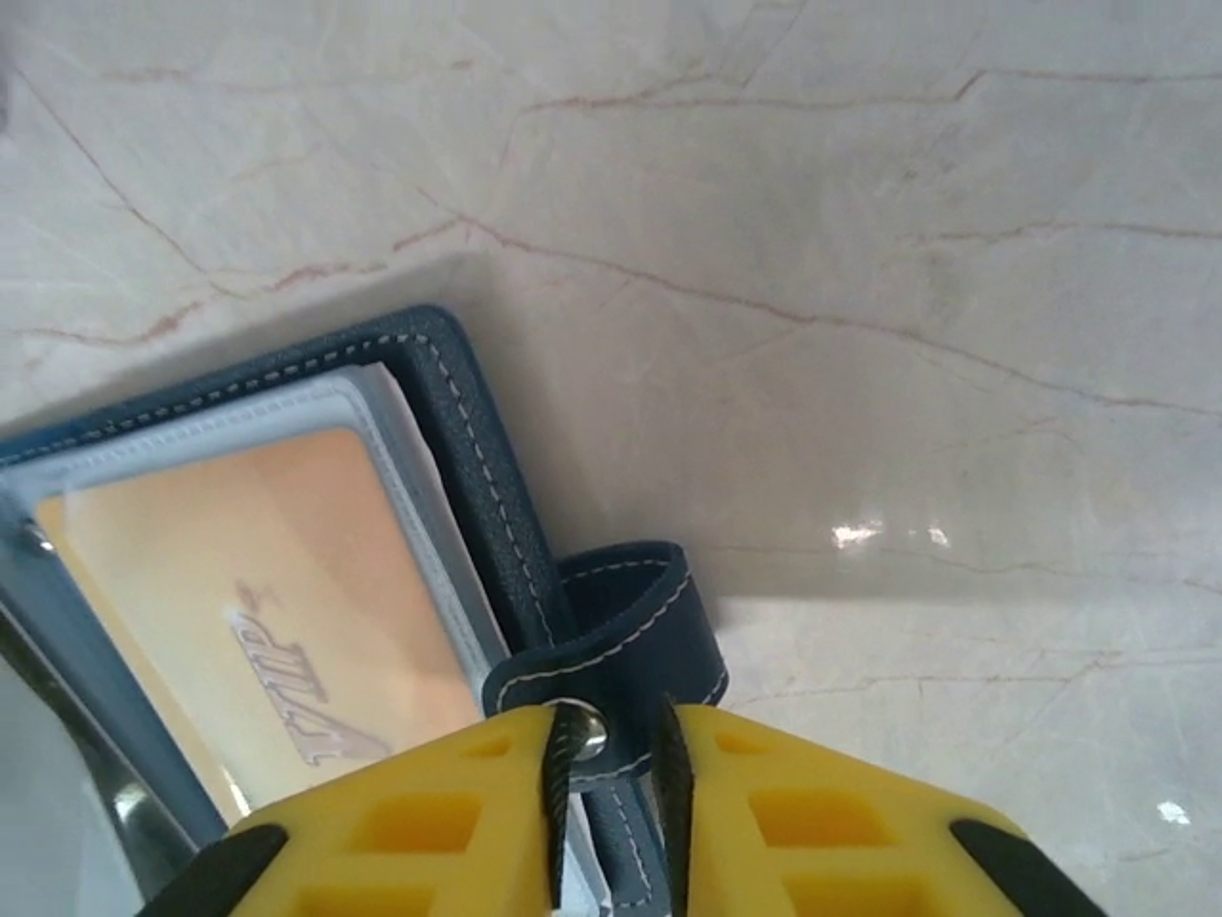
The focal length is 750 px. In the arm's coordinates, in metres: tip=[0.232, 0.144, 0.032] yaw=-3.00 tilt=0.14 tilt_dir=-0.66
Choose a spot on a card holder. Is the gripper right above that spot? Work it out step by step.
Card holder: at (604, 629)
Where the gripper would land: (615, 736)
Offset right in the image ≈ -0.002 m
Offset up in the image ≈ 0.012 m
Image right, in the arm's axes = (cos(yaw), sin(yaw)) = (cos(-3.00), sin(-3.00)) = (-0.990, -0.141)
Image up, in the arm's axes = (-sin(yaw), cos(yaw)) = (0.141, -0.990)
Move = offset right × image right + offset up × image up = -0.002 × (-0.990, -0.141) + 0.012 × (0.141, -0.990) = (0.004, -0.012) m
Target = tip + move = (0.232, 0.144) + (0.004, -0.012) = (0.236, 0.132) m
Length of the move = √(0.004² + (-0.012)²) = 0.013 m
Lined up (within 0.02 m)? 0.013 < 0.02, so yes
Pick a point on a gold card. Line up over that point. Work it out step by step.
Gold card: at (252, 581)
Where the gripper would land: (615, 736)
Offset right in the image ≈ -0.051 m
Offset up in the image ≈ 0.014 m
Image right, in the arm's axes = (cos(yaw), sin(yaw)) = (cos(-3.00), sin(-3.00)) = (-0.990, -0.141)
Image up, in the arm's axes = (-sin(yaw), cos(yaw)) = (0.141, -0.990)
Move = offset right × image right + offset up × image up = -0.051 × (-0.990, -0.141) + 0.014 × (0.141, -0.990) = (0.052, -0.007) m
Target = tip + move = (0.232, 0.144) + (0.052, -0.007) = (0.284, 0.137) m
Length of the move = √(0.052² + (-0.007)²) = 0.052 m
Lined up before the move (within 0.02 m)? 0.052 ≥ 0.02, so no
